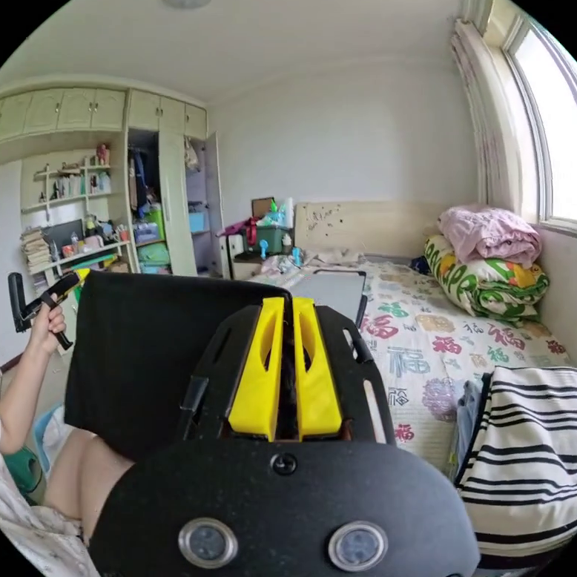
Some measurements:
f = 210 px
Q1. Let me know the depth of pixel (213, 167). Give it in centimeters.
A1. 282.3

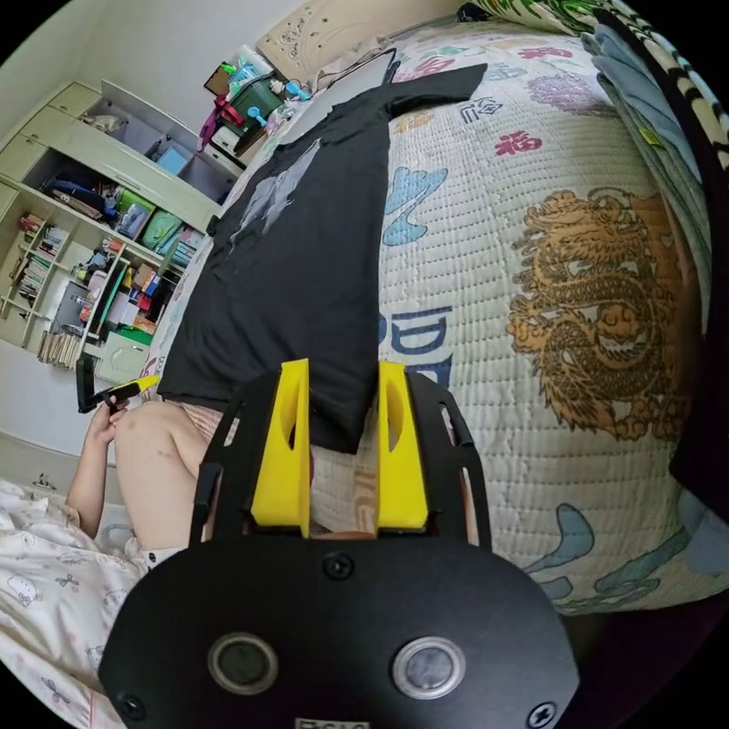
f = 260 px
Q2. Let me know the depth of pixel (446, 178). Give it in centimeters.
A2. 21.5

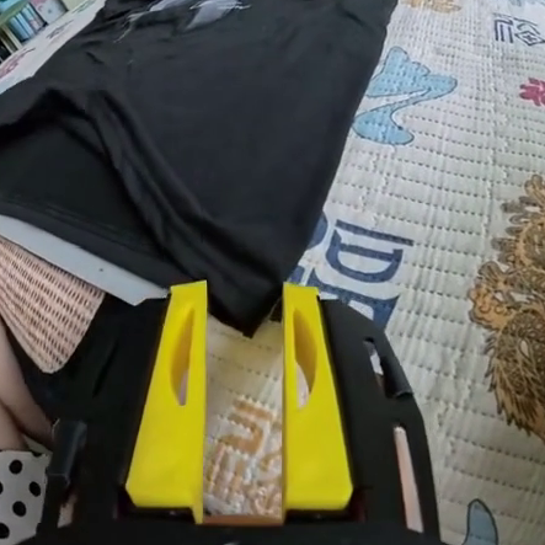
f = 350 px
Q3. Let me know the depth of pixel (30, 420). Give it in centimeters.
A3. 34.1

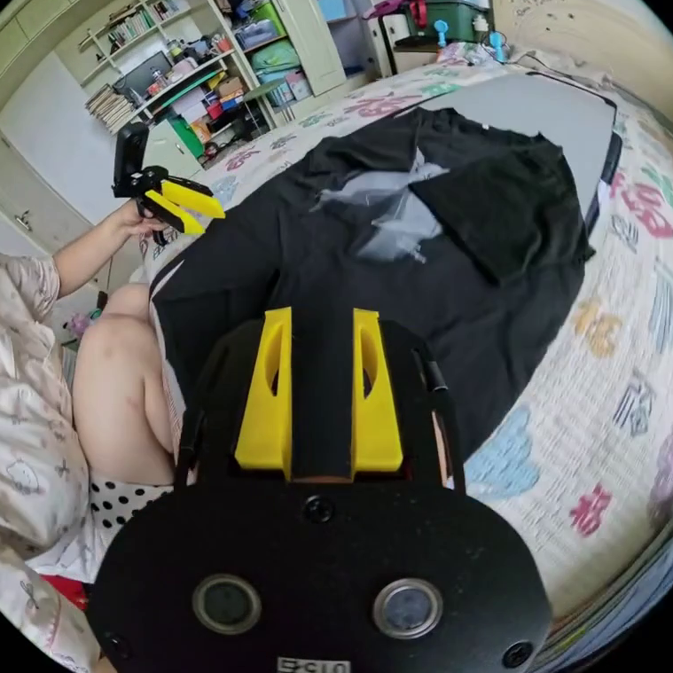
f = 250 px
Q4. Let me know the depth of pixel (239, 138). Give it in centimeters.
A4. 205.7

